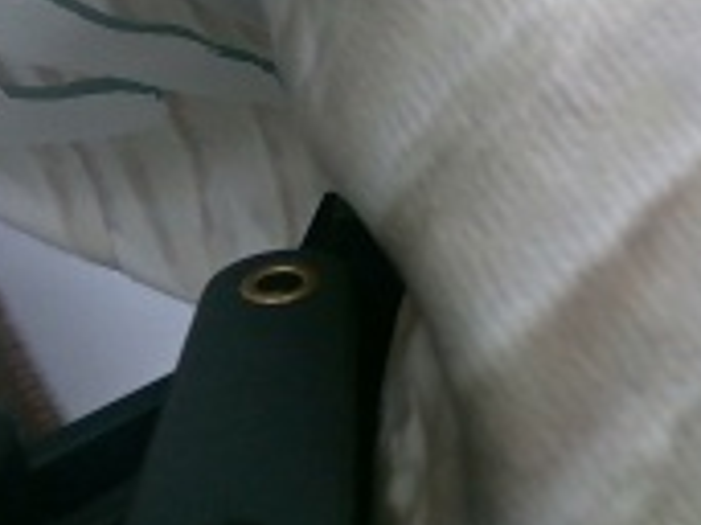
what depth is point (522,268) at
About 2.4in.
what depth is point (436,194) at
About 2.5in.
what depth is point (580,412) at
About 2.3in.
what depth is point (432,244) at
About 2.5in.
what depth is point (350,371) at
About 3.0in.
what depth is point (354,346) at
About 3.1in.
